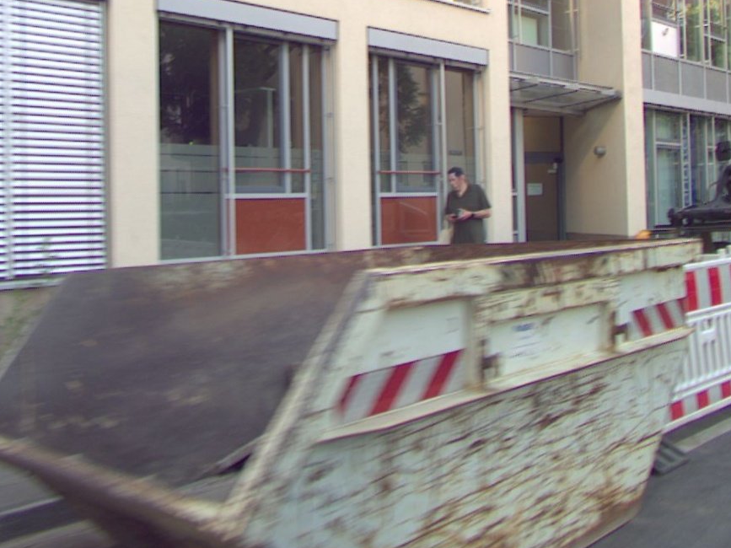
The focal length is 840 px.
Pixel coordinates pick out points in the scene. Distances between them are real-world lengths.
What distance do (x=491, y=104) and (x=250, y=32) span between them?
14.5 feet

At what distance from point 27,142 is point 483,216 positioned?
18.1ft

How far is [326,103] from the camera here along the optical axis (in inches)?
380

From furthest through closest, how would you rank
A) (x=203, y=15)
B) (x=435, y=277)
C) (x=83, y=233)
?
(x=203, y=15) > (x=83, y=233) > (x=435, y=277)

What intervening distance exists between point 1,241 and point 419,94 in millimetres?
7762

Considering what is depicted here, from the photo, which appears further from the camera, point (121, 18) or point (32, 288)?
point (121, 18)

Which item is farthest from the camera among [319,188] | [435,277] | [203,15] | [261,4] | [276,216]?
[319,188]

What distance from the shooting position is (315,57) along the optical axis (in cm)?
968

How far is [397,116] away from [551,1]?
4298mm

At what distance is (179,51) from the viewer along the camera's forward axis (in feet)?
38.8

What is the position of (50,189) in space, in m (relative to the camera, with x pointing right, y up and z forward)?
(-2.71, 0.68, 6.90)

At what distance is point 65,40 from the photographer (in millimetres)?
6914

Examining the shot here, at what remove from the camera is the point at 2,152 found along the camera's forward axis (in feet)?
21.4

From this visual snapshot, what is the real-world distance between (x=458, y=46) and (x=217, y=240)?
464 cm

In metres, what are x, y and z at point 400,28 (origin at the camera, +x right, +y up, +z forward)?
(0.45, 2.93, 10.38)

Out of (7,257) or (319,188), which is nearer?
(7,257)

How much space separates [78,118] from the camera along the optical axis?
708 centimetres

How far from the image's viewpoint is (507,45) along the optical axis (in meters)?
12.2

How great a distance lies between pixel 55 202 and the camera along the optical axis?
22.8ft

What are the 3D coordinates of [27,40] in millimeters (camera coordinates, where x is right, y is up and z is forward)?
(-2849, 1899, 6623)

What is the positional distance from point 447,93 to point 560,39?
615 centimetres

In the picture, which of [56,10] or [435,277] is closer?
[435,277]

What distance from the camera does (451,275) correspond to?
5.81 metres
